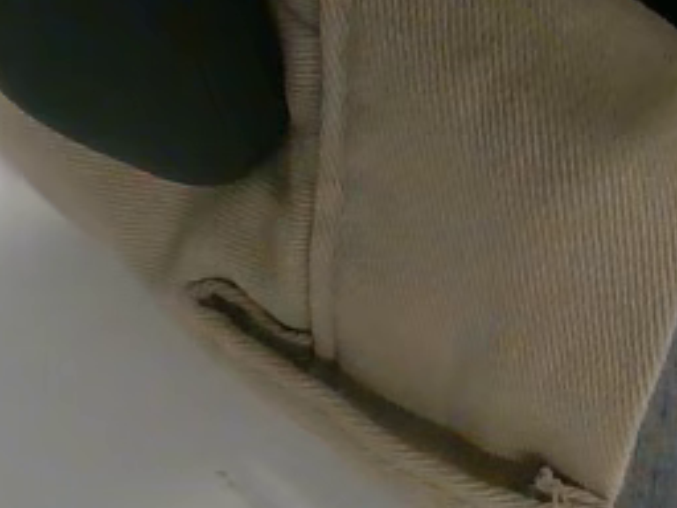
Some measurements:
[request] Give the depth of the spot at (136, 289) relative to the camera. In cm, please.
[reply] It's 15.8cm away.
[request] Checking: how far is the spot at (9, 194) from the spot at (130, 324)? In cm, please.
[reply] My estimate is 2.6cm.
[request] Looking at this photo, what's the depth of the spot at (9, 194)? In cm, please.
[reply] It's 15.6cm away.
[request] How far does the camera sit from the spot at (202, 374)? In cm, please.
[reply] 15.7cm or so.
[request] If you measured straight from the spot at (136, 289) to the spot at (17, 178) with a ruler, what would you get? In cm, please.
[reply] Estimated: 2.4cm.
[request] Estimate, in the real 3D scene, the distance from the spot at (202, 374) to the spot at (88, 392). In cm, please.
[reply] Approximately 1.6cm.
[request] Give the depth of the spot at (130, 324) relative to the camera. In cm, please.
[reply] The depth is 15.6cm.
